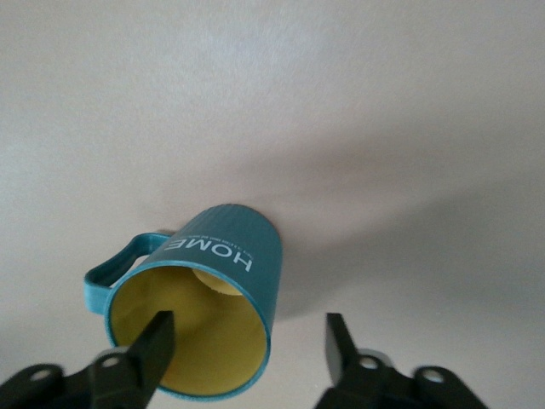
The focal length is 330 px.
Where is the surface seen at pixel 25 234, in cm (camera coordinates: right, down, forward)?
(-20.2, 2.3, 26.4)

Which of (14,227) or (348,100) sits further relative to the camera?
(14,227)

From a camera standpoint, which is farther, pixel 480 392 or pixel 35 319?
pixel 35 319

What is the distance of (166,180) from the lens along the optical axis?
0.236m

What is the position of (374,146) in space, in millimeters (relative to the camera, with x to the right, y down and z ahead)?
(64, -39, 213)

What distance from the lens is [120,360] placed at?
0.363ft

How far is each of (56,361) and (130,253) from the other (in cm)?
16.6

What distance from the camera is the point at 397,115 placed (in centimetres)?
20.6

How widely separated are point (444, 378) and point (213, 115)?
18.8 cm

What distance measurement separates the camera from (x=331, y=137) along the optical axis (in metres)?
0.214

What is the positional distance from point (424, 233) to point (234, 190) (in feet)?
0.444

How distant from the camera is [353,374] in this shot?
10.4cm

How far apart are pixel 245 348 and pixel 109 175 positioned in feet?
0.512

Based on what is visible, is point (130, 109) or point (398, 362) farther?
point (398, 362)

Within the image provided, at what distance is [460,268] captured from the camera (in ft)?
0.759

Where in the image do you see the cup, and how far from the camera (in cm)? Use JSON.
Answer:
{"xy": [230, 247], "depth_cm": 17.1}

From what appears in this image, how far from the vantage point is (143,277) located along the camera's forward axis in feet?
0.596

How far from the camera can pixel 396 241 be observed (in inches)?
9.09
